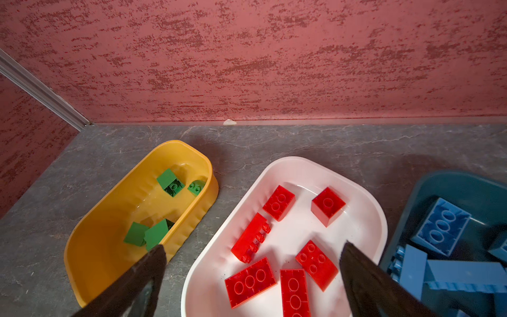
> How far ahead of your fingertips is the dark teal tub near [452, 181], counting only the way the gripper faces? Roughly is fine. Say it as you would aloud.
one hundred fourteen millimetres
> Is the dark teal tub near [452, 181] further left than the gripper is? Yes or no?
no
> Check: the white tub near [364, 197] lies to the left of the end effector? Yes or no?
no
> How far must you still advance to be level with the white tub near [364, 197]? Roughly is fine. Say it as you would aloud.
one hundred twelve millimetres
